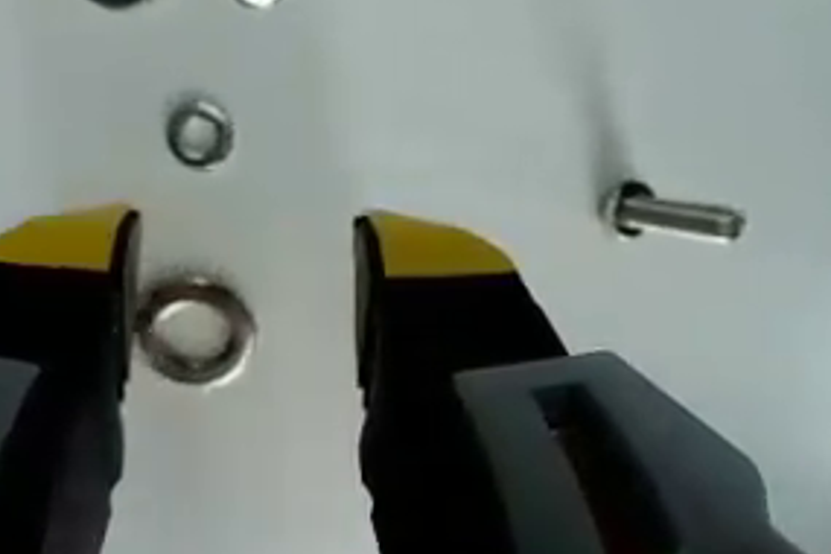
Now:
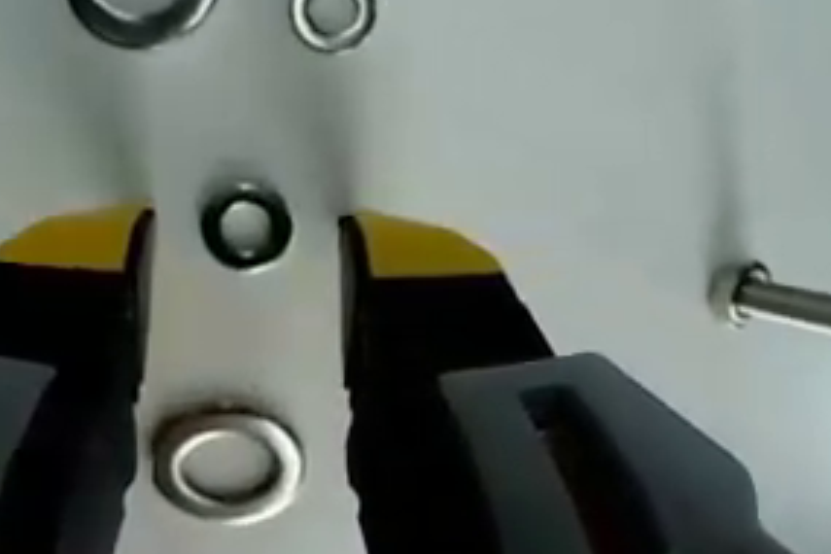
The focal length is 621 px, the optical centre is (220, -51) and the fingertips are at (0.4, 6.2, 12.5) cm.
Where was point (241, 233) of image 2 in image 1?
[194, 138]
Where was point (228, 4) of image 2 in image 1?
out of view
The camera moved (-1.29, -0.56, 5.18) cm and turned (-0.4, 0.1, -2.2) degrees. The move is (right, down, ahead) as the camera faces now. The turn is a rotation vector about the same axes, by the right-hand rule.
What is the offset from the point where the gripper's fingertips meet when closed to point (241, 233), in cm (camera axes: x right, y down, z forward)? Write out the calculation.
Same point in image 1: (194, 138)
Lens distortion: too large to triangulate
Depth ≈ 11.8 cm
Right of the camera ≈ 0.4 cm
Down from the camera ≈ 5.8 cm
From the fingertips = (right, down, depth) − fingertips = (0.4, 5.8, 11.8) − (0.4, 6.2, 12.5) = (0.0, -0.4, -0.7) cm
Between the fingers? yes
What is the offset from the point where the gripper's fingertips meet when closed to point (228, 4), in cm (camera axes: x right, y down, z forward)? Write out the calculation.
Same point in image 1: out of view, so can't triangulate
Depth ≈ 13.2 cm
Right of the camera = (x − centre x) × depth ÷ focal length = (228 − 220) × 13.2 ÷ 621 = 0.2 cm
Down from the camera = (y − centre y) × depth ÷ focal length = (4 − (-51)) × 13.2 ÷ 621 = 1.2 cm
From the fingertips = (right, down, depth) − fingertips = (0.2, 1.2, 13.2) − (0.4, 6.2, 12.5) = (-0.2, -5.0, 0.7) cm
Between the fingers? no
